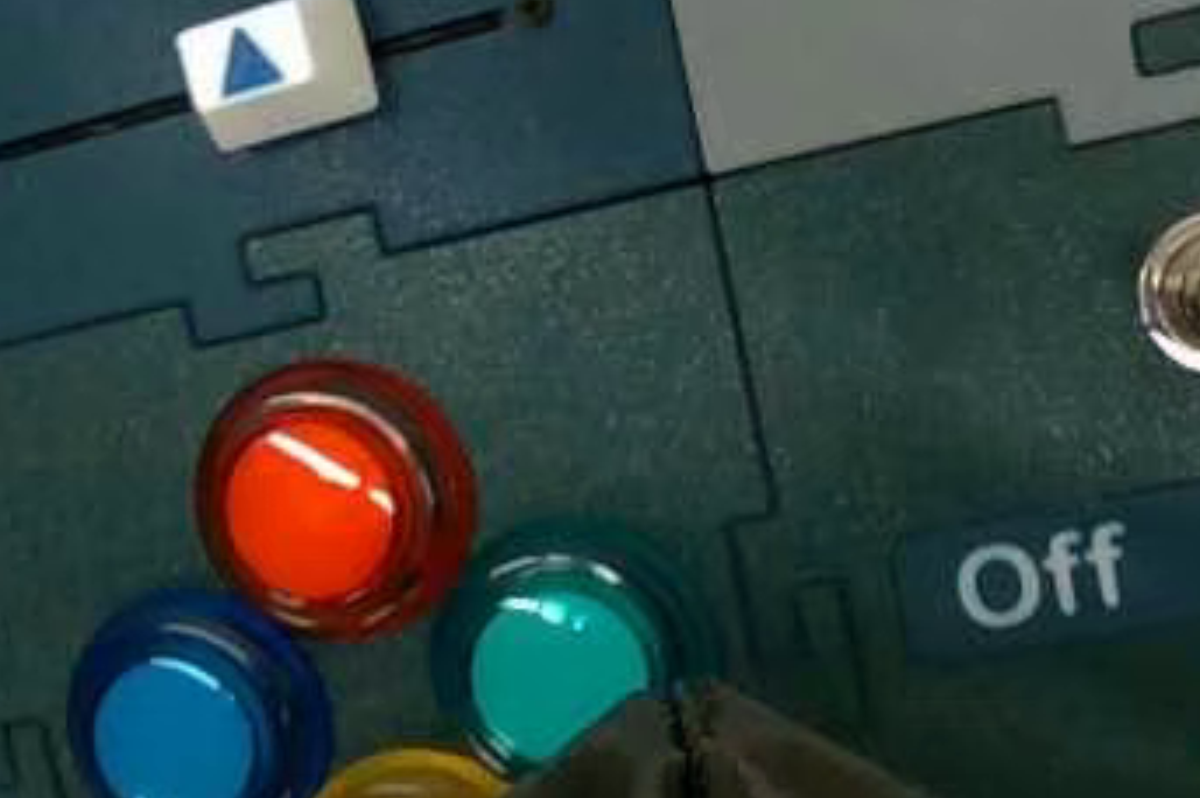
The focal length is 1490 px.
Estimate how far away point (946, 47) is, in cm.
15.5
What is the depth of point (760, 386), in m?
0.163
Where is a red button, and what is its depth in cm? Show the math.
Location: (334, 477)
Opposite edges: (201, 498), (474, 498)
Span in the image = 474 - 201 = 273 px
Real span ≈ 3.1 cm
Distance = focal length * real span / span in the image = 1490 * 3.1 / 273 = 16.9 cm
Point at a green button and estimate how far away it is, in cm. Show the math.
Location: (572, 642)
Opposite edges: (477, 711), (632, 603)
Span in the image = sqrt((632 - 477)^2 + (711 - 603)^2) = 189 px
Real span ≈ 2.2 cm
Distance = focal length * real span / span in the image = 1490 * 2.2 / 189 = 17.3 cm
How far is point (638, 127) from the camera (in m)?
0.161
